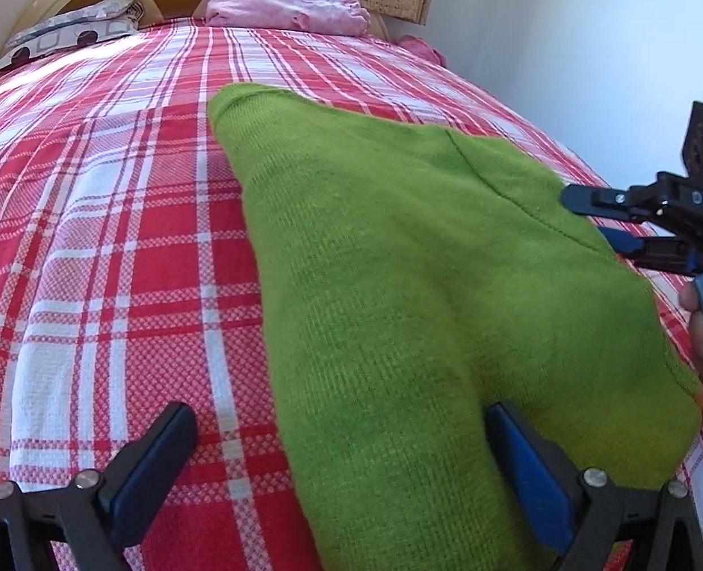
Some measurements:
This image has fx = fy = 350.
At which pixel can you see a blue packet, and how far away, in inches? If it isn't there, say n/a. n/a
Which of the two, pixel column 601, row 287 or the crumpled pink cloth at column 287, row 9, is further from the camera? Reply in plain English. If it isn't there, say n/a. The crumpled pink cloth at column 287, row 9 is farther.
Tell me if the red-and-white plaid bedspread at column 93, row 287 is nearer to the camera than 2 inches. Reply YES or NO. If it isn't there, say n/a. NO.
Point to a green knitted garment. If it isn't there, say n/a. column 405, row 315
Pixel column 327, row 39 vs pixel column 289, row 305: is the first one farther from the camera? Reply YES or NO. YES.
